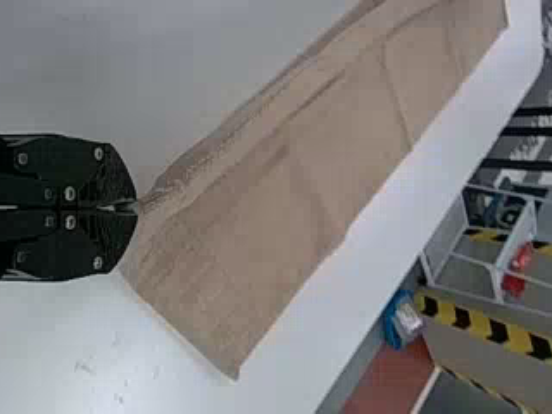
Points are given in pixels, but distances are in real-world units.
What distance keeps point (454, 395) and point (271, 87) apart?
12.005ft

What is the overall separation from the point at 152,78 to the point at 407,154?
0.397 metres

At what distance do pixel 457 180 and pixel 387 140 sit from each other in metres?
0.257

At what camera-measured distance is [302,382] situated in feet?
1.616

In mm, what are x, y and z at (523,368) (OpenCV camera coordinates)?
(1346, 879, 2081)

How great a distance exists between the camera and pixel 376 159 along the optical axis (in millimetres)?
526

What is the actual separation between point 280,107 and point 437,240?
218.9 centimetres

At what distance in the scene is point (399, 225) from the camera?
597 mm

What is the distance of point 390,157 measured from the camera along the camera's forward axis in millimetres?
544

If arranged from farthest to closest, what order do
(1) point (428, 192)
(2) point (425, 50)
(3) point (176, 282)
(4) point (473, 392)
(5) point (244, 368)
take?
(4) point (473, 392) > (1) point (428, 192) > (2) point (425, 50) > (5) point (244, 368) > (3) point (176, 282)

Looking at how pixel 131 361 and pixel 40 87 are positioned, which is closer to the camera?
pixel 40 87

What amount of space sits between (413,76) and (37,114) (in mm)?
488

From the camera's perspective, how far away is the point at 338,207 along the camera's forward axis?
0.488 meters

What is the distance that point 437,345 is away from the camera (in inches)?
101.25

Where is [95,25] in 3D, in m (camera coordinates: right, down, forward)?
(-0.138, -0.139, 0.278)

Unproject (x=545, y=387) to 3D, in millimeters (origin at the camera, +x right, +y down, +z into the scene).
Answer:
(1453, 973, 2067)

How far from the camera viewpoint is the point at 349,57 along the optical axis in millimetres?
462

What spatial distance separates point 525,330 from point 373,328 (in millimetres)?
755

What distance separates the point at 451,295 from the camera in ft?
7.466

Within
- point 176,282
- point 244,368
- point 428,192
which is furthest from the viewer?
point 428,192

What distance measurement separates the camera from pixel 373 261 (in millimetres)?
563

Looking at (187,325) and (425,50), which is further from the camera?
(425,50)

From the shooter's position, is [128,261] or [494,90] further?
[494,90]
